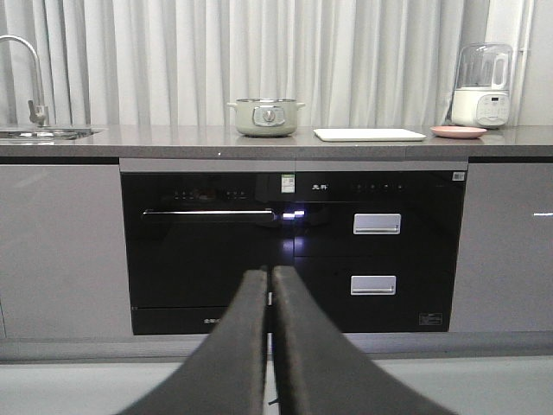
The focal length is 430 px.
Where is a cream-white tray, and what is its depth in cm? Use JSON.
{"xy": [369, 134], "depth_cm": 163.4}
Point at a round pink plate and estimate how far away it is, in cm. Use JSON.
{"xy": [459, 132], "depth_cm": 154.0}
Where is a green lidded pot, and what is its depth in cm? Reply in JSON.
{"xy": [265, 116], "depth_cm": 153.6}
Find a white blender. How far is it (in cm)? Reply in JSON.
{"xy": [482, 85], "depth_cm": 186.8}
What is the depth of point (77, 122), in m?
2.007
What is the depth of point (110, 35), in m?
1.937
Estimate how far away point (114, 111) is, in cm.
203.0
